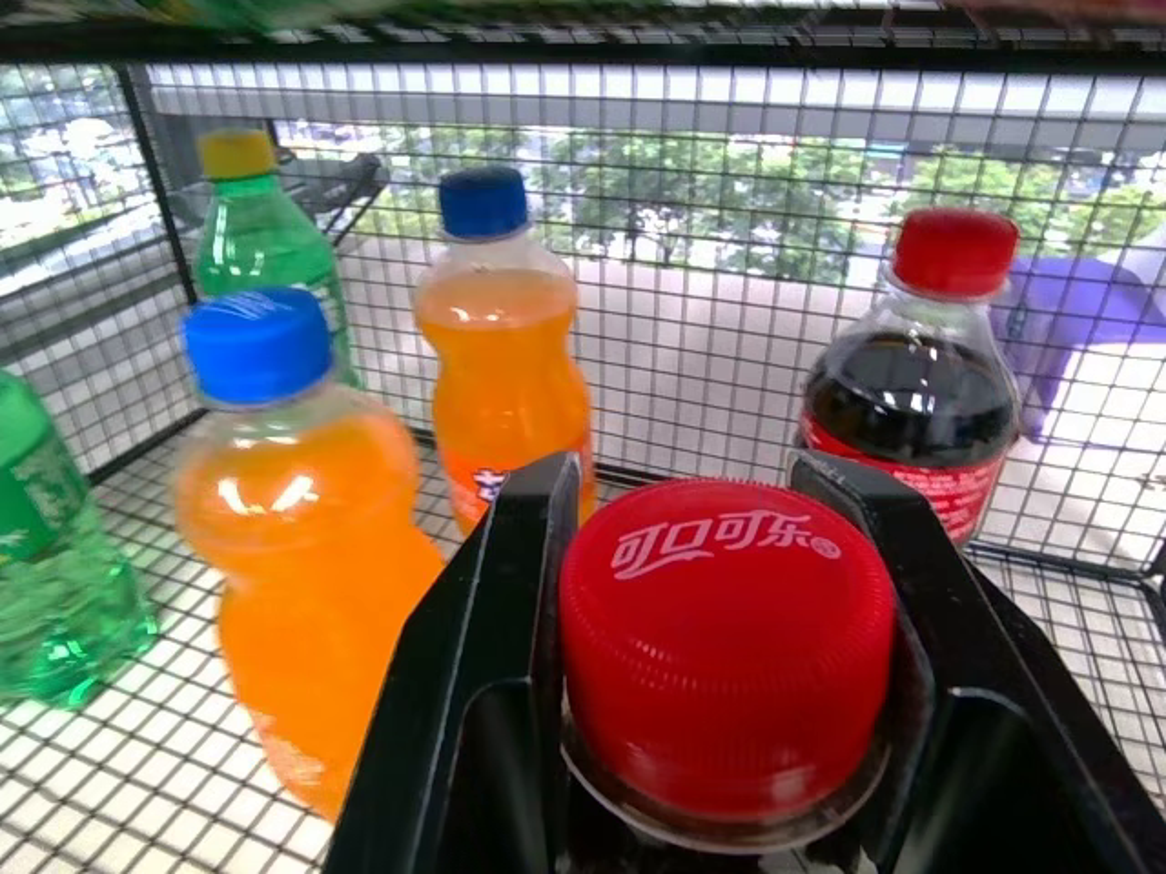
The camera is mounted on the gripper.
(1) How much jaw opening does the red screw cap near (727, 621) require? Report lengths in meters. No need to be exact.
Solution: 0.03m
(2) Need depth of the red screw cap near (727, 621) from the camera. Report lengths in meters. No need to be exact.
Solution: 0.06m
